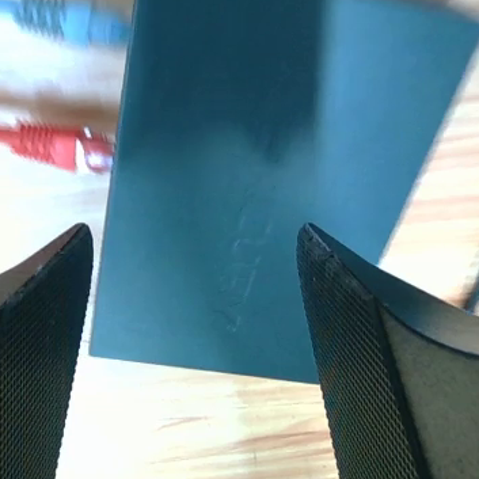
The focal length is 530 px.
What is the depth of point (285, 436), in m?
0.283
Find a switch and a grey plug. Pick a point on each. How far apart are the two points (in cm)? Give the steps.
Switch: pixel (273, 164), depth ≈ 16.9 cm
Grey plug: pixel (63, 18), depth ≈ 15.2 cm
Gap across the image ≈ 7.6 cm
Depth gap = 16.9 − 15.2 = 1.7 cm
Total distance = √(gap across the image² + depth gap²) = √(7.6² + 1.7²) = 7.8 cm
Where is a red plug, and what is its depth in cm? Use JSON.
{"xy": [59, 145], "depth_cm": 17.4}
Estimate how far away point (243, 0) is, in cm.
14.2
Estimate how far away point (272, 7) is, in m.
0.144
